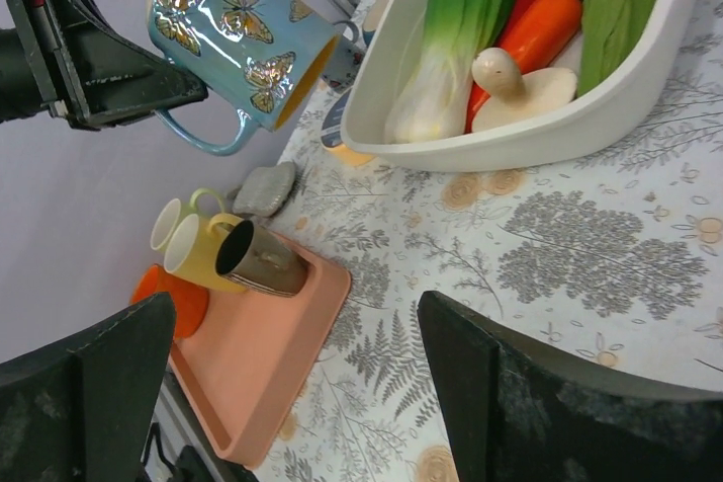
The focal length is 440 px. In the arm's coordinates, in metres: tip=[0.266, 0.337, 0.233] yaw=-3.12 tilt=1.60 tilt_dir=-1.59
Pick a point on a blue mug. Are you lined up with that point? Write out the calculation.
Blue mug: at (254, 45)
Spot straight below the gripper: (572, 445)
Offset right in the image ≈ -0.013 m
Offset up in the image ≈ 0.194 m
Image right, in the arm's axes = (cos(yaw), sin(yaw)) = (cos(-3.12), sin(-3.12)) = (-1.000, -0.022)
Image up, in the arm's axes = (-sin(yaw), cos(yaw)) = (0.022, -1.000)
Move = offset right × image right + offset up × image up = -0.013 × (-1.000, -0.022) + 0.194 × (0.022, -1.000) = (0.017, -0.194) m
New position = tip + move = (0.266, 0.337) + (0.017, -0.194) = (0.283, 0.143) m
Length of the move = √(0.017² + (-0.194)²) = 0.195 m
Lined up (within 0.02 m)? 0.195 ≥ 0.02, so no
